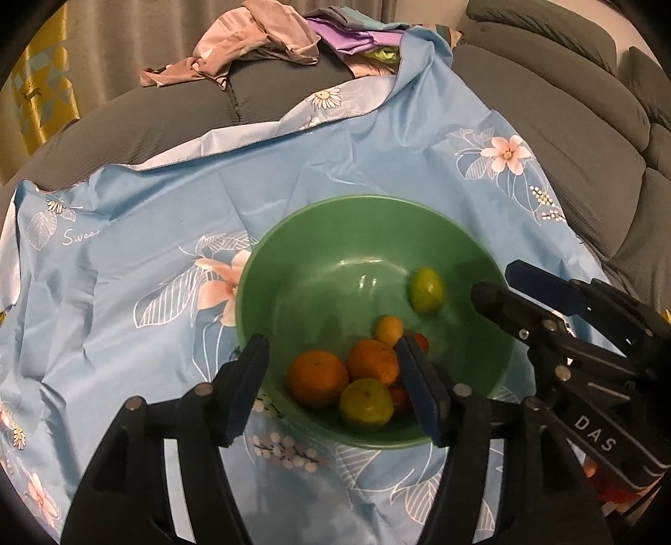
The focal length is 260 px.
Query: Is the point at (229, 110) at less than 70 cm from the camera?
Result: yes
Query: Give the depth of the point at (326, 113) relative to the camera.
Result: 42.9 cm
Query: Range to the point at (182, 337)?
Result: 21.4 cm
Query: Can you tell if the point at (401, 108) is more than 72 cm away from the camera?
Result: no
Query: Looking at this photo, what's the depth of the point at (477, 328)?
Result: 20.3 cm
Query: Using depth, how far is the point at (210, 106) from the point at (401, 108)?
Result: 40.3 cm
